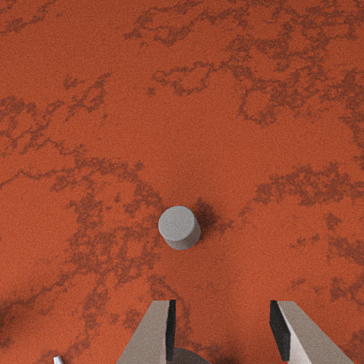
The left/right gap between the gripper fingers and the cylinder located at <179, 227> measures 2.4 cm to the left.
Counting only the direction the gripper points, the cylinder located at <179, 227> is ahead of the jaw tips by 23.9 cm.
